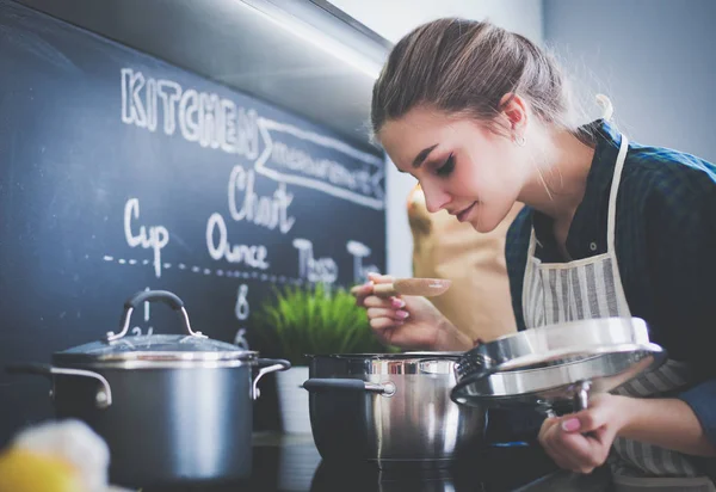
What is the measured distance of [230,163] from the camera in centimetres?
171

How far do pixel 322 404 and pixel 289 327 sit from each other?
0.59 metres

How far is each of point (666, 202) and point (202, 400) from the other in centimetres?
56

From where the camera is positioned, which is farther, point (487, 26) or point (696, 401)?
point (487, 26)

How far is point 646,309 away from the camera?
102 centimetres

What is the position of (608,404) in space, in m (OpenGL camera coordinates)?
(0.24, -0.15, -0.83)

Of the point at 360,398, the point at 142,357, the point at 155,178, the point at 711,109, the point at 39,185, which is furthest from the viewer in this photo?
the point at 711,109

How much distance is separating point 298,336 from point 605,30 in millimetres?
1134

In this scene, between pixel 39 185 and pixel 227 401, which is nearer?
pixel 227 401

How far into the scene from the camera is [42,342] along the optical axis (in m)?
1.28

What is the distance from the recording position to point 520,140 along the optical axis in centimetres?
110

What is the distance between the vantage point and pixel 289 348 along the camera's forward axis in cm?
167

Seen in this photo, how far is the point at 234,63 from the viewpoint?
160 cm

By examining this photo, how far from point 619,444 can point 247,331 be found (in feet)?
2.73

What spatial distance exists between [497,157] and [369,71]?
1.81 ft

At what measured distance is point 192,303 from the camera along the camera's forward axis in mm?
1583

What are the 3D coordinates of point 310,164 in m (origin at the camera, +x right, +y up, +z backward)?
(-0.11, 0.18, -1.95)

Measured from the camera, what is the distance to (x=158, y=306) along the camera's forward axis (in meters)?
1.49

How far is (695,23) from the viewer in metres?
2.03

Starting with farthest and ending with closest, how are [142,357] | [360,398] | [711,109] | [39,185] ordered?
1. [711,109]
2. [39,185]
3. [360,398]
4. [142,357]

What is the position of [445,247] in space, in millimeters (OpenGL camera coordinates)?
(176, -4, -1734)

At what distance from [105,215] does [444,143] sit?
62 cm

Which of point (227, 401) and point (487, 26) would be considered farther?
point (487, 26)
